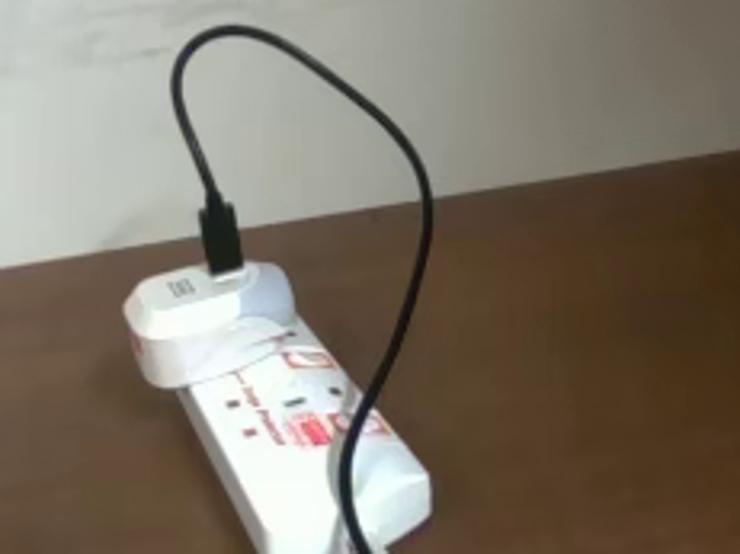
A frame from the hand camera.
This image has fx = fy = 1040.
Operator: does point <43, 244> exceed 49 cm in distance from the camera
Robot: Yes.
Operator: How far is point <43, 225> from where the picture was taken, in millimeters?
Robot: 611 mm or so.
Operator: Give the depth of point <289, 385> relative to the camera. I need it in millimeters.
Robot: It's 423 mm away.
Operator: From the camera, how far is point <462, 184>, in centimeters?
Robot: Point <462, 184> sits about 67.0 cm away.
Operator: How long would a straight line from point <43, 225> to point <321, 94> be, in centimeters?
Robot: They're about 18.3 cm apart.
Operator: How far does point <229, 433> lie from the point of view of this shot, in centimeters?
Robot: Maybe 39.7 cm.
